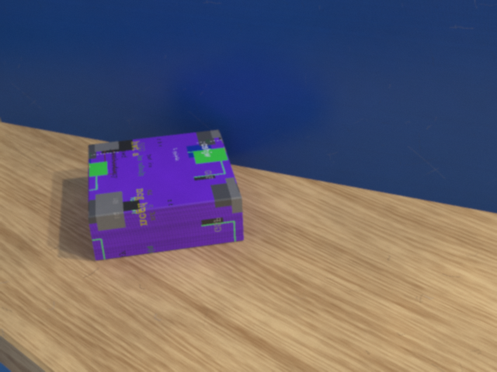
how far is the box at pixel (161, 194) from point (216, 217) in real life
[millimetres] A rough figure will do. 35
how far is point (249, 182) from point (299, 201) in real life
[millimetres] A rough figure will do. 42
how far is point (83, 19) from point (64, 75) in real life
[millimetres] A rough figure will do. 52
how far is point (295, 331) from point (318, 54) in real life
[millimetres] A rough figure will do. 176
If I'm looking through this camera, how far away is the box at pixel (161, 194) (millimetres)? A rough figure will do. 425
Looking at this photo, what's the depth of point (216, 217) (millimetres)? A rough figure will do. 424
